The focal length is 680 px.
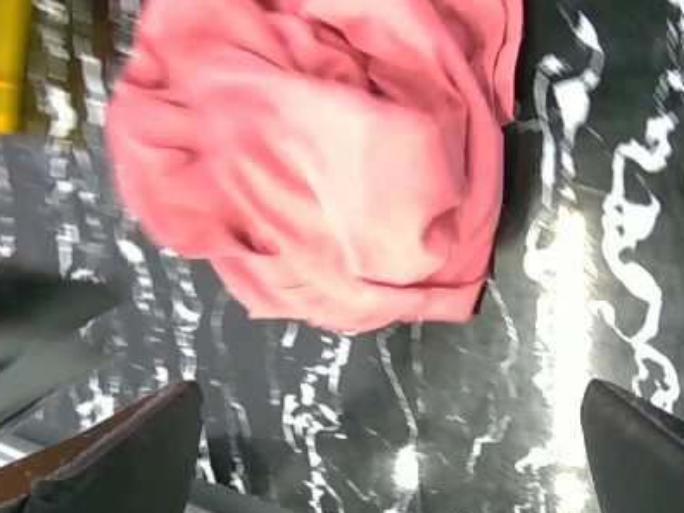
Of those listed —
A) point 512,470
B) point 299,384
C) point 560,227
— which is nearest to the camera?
point 560,227

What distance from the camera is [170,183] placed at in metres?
0.386

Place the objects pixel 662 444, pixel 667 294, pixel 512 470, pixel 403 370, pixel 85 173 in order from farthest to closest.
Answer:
1. pixel 85 173
2. pixel 403 370
3. pixel 512 470
4. pixel 667 294
5. pixel 662 444

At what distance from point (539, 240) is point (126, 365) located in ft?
1.254

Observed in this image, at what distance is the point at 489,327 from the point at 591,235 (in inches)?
2.84

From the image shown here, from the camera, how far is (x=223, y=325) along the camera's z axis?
48.3 centimetres

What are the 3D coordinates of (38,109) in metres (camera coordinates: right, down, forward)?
(-0.258, -0.124, 0.608)

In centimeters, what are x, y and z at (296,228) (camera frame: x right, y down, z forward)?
(-2.2, -1.3, 34.4)

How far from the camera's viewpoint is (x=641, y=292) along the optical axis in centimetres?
29.2

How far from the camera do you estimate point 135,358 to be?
0.560 m

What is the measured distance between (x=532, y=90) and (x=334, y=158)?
0.100m

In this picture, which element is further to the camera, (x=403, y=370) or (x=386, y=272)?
(x=403, y=370)

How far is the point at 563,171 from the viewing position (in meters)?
0.311

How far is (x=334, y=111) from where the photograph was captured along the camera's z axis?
301mm

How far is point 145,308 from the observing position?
542 mm

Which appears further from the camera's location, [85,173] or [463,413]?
[85,173]

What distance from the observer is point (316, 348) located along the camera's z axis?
426 mm

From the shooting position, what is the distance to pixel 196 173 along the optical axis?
38.2 centimetres

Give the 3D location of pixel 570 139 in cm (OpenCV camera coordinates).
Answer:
(10.5, -5.4, 30.8)

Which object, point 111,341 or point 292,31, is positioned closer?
point 292,31

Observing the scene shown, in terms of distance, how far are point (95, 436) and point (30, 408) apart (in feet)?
0.627

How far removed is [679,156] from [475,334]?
132 mm

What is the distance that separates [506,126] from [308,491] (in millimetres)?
271
